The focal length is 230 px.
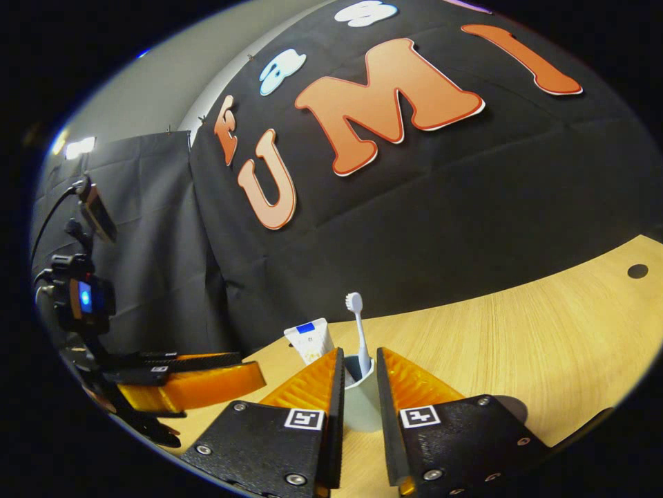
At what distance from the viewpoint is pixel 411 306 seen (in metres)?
0.543

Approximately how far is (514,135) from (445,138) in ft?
0.494

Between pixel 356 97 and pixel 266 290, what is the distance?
767mm

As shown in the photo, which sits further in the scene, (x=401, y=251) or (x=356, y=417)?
(x=401, y=251)

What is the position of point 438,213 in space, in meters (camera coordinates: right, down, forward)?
(0.221, -0.090, 0.436)

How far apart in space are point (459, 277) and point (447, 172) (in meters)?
0.257

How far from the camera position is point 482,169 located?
1.144 feet

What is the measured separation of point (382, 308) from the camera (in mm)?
600

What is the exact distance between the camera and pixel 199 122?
0.979 m

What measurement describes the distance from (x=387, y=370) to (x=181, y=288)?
992mm

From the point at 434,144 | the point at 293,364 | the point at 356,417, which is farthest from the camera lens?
the point at 293,364

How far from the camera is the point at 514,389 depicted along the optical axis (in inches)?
5.38

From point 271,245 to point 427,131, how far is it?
0.641m

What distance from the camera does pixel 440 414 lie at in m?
0.053

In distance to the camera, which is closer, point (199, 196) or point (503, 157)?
point (503, 157)

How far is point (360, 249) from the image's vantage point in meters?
0.584

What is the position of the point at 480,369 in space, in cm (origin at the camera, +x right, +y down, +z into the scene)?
(19.1, 17.2, 20.7)

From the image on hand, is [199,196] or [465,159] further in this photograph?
[199,196]

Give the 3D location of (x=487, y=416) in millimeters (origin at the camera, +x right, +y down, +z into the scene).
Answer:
(55, 66, 44)

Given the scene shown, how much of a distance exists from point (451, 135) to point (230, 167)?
0.821 meters

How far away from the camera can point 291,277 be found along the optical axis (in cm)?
78.8

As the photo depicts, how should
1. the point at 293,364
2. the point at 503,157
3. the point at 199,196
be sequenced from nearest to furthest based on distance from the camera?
the point at 503,157 < the point at 293,364 < the point at 199,196

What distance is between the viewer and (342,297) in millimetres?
678
